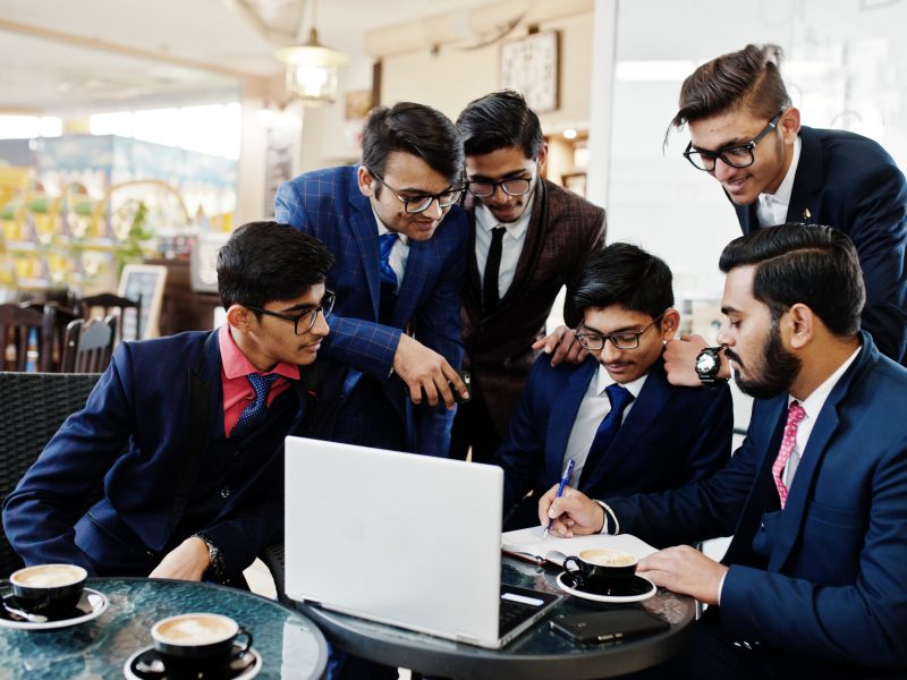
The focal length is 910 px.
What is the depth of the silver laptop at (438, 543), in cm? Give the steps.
Edges: (283, 558), (559, 598)
True size ≈ 36.9 cm
Size in pixels = √((559 - 283)² + (598 - 558)²) = 279 px
Distance = focal length · true size / size in pixels = 910 · 36.9 / 279 = 120.4 cm
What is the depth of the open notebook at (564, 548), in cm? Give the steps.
Edges: (501, 537), (656, 551)
True size ≈ 27.1 cm
Size in pixels = √((656 - 501)² + (551 - 537)²) = 156 px
Distance = focal length · true size / size in pixels = 910 · 27.1 / 156 = 158.1 cm
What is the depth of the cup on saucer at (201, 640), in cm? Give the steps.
Edges: (153, 643), (251, 636)
True size ≈ 11.8 cm
Size in pixels = √((251 - 153)² + (643 - 636)²) = 98 px
Distance = focal length · true size / size in pixels = 910 · 11.8 / 98 = 109.6 cm
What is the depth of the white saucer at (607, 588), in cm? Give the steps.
Edges: (557, 585), (657, 590)
True size ≈ 14.7 cm
Size in pixels = √((657 - 557)² + (590 - 585)²) = 100 px
Distance = focal length · true size / size in pixels = 910 · 14.7 / 100 = 133.8 cm
